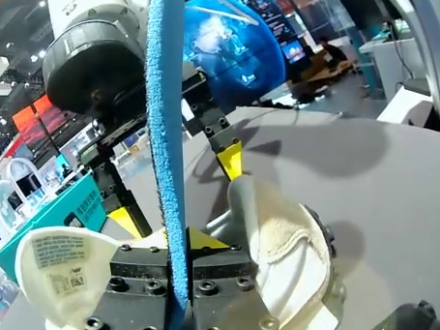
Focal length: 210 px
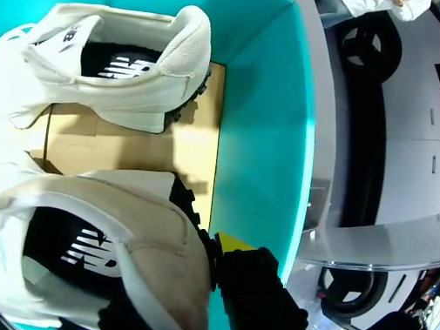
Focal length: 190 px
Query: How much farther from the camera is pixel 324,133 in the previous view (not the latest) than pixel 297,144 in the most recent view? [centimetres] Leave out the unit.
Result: 21
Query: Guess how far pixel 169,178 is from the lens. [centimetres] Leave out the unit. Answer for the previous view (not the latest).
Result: 7
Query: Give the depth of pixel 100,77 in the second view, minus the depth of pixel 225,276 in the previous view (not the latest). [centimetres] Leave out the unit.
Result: 5
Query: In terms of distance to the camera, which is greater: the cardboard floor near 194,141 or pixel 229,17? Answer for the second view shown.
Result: cardboard floor near 194,141
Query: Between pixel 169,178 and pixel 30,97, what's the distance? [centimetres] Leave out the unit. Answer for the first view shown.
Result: 779
